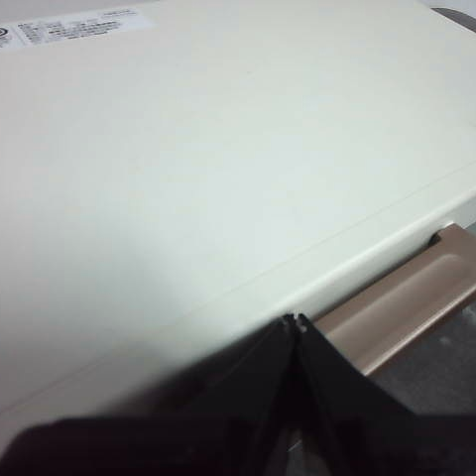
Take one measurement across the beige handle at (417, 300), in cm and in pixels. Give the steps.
True size ≈ 2.4 cm
Edges: (395, 271), (435, 324)
Size in the image = √((435 − 395)² + (324 − 271)²) = 66 px
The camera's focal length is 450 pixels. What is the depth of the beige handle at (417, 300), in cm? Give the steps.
Distance from the camera = focal length × true size ÷ size in the image = 450 × 2.4 ÷ 66 = 16.4 cm
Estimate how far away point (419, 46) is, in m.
0.28
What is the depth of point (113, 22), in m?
0.26
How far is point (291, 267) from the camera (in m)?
0.15
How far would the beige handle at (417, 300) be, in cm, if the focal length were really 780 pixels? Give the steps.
Distance from the camera = focal length × true size ÷ size in the image = 780 × 2.4 ÷ 66 = 28.4 cm
